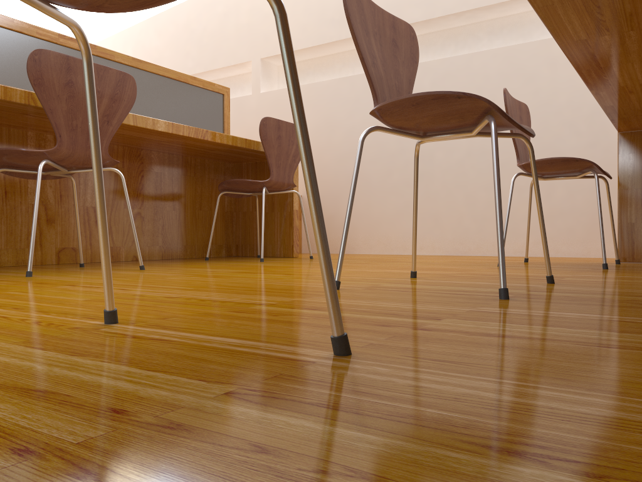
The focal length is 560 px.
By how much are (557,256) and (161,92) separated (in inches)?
91.2

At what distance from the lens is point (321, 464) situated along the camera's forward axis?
0.28 m

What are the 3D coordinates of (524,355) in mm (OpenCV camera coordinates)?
(194, 109, 530)

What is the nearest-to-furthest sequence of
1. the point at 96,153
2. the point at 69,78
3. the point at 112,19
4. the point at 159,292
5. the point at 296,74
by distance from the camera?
the point at 296,74, the point at 96,153, the point at 159,292, the point at 69,78, the point at 112,19

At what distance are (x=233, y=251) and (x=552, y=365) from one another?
295 centimetres

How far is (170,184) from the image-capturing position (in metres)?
2.94

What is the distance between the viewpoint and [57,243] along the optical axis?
242 cm

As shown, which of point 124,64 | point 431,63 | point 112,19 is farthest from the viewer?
point 112,19

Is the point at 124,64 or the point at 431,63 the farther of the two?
the point at 431,63

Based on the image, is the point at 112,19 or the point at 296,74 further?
the point at 112,19

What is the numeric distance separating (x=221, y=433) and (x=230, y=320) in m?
0.45

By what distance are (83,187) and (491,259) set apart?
1975 millimetres

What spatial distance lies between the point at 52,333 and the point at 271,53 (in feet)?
12.5

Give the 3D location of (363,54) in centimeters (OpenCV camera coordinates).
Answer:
(10, -42, 125)

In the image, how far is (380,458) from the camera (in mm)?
285

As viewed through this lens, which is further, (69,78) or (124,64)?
(124,64)

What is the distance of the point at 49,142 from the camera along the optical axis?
7.83 feet

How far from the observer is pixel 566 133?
3026 mm

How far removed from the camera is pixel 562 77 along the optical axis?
9.95ft

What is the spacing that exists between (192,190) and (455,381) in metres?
2.79

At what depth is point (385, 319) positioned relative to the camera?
0.76 m

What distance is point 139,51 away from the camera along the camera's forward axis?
4.98m

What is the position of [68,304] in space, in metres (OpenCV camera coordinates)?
(-0.43, 0.11, 0.95)
